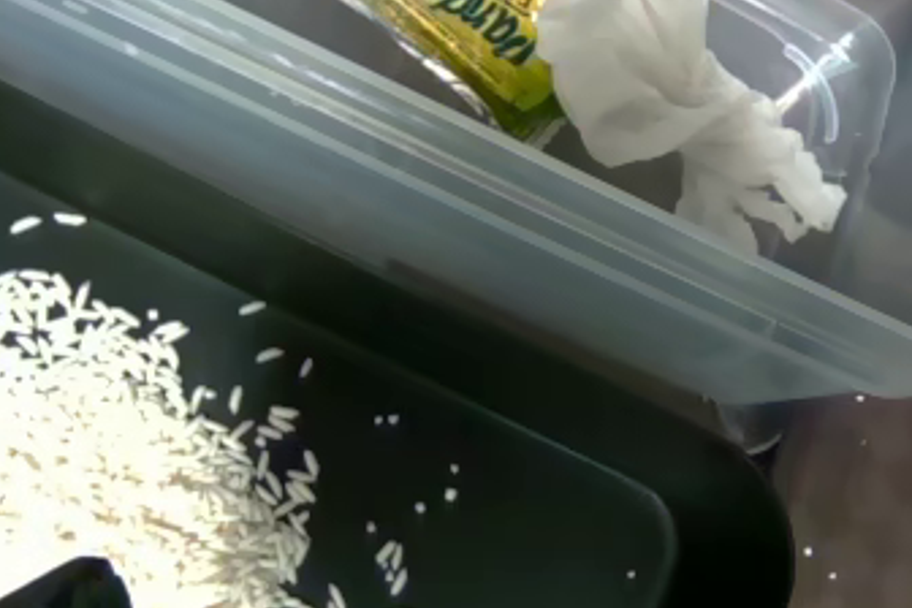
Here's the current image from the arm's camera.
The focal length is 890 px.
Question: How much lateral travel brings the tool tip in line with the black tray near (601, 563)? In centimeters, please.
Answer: right by 1.7 centimetres

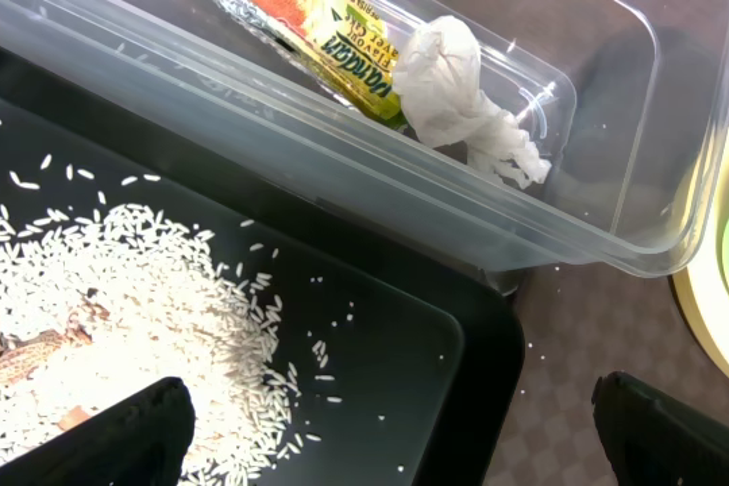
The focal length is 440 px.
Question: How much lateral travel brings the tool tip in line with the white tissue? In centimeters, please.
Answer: right by 2.7 centimetres

